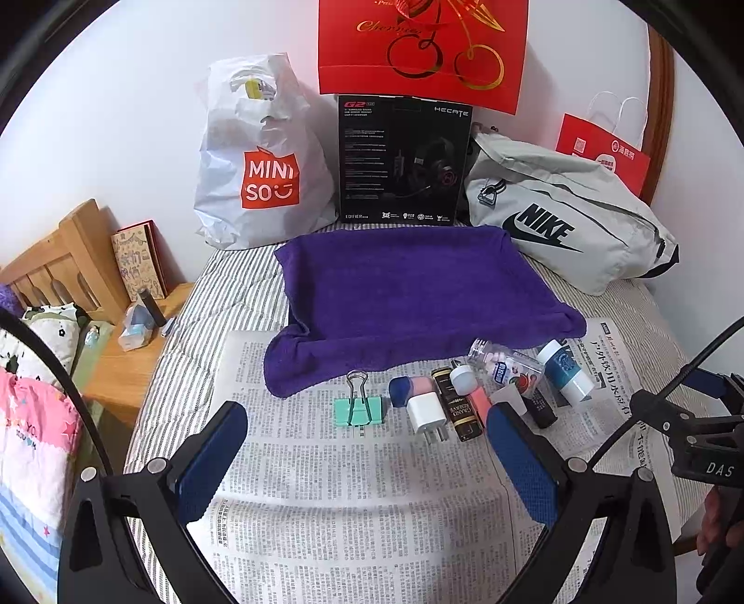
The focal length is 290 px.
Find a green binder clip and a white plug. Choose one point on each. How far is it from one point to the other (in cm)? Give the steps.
Green binder clip: pixel (349, 411), depth ≈ 24.6 cm
White plug: pixel (427, 416), depth ≈ 23.1 cm
Gap across the image ≈ 6.7 cm
Depth gap = 24.6 - 23.1 = 1.5 cm
Straight-line distance = √(gap across the image² + depth gap²) = √(6.7² + 1.5²) = 6.9 cm
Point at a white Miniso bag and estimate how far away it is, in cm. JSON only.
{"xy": [264, 187], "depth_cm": 34.9}
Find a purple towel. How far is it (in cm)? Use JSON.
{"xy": [375, 298], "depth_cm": 35.7}
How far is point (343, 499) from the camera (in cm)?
19.8
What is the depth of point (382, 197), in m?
0.459
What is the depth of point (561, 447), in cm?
21.6
